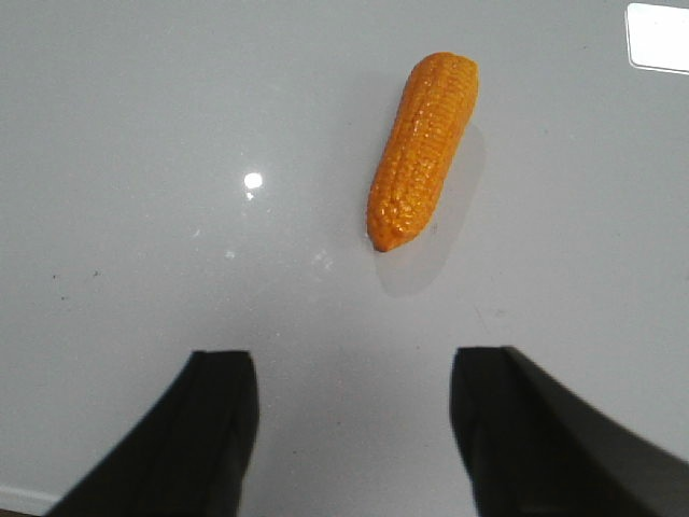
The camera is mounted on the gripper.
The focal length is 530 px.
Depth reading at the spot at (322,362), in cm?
About 28.6 cm.
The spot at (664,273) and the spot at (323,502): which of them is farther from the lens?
The spot at (664,273).
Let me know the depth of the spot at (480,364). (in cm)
About 10.4 cm.
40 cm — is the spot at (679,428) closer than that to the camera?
Yes.
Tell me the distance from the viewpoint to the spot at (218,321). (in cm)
About 29.5 cm.
